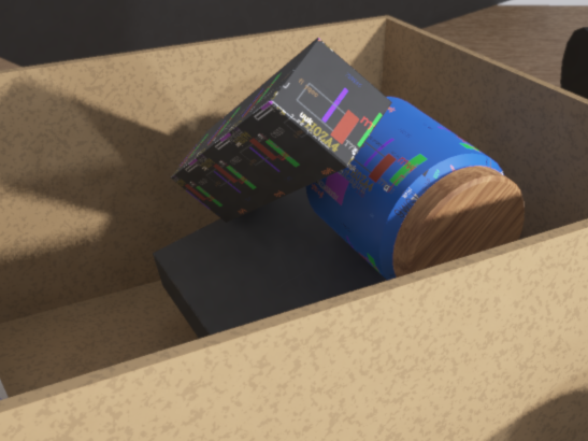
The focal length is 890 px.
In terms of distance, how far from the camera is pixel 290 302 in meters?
0.513

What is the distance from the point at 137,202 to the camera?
23.45 inches

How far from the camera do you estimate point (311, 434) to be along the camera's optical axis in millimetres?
330

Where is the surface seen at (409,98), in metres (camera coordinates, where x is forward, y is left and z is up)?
(0.633, -0.082, 0.087)

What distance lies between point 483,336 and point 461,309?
22 millimetres

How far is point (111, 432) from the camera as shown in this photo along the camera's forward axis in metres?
0.281

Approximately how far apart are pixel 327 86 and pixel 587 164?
0.622ft

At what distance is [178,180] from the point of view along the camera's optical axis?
54.4 centimetres

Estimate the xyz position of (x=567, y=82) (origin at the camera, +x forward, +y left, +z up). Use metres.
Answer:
(0.656, -0.202, 0.102)

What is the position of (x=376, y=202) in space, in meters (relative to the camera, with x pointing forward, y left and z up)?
(0.454, -0.042, 0.009)

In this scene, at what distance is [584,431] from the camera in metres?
0.432

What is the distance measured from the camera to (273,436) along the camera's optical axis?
1.051 ft

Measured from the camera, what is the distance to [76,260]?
1.940 ft

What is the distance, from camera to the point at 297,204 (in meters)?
0.564
